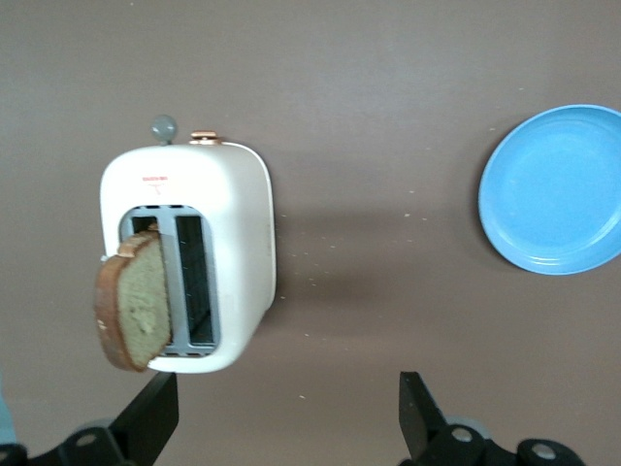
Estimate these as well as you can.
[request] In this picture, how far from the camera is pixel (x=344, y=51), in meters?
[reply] 0.437 meters
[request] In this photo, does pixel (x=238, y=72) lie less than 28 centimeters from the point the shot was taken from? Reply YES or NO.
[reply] NO
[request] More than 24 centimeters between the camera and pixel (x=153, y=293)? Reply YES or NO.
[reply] YES
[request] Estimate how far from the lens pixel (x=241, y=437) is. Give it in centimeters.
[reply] 57.5 centimeters
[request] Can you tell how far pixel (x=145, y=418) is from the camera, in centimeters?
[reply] 12.1 centimeters
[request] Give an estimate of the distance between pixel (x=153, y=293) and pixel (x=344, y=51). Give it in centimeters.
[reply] 33.7 centimeters
